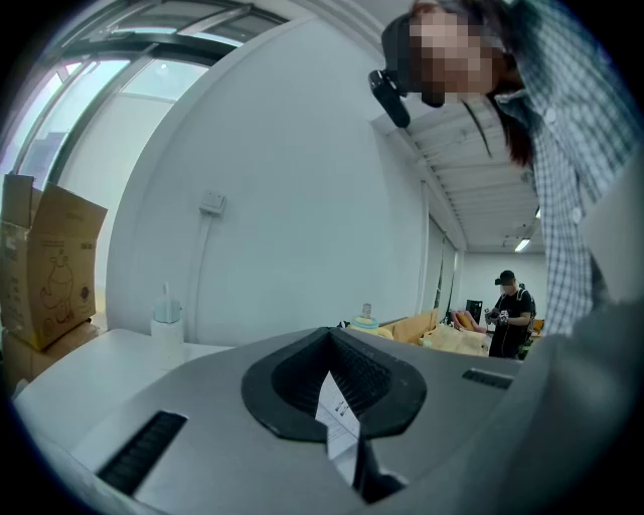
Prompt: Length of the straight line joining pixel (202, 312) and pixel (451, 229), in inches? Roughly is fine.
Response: Approximately 158 in

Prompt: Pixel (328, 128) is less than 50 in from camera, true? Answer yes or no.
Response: Yes

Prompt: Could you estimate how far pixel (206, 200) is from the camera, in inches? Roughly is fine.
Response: Approximately 18 in

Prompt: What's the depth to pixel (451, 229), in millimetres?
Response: Approximately 2726 mm

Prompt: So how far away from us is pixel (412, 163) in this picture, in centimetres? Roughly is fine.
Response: Approximately 143 cm

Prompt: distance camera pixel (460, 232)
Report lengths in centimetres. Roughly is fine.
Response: Approximately 284 cm

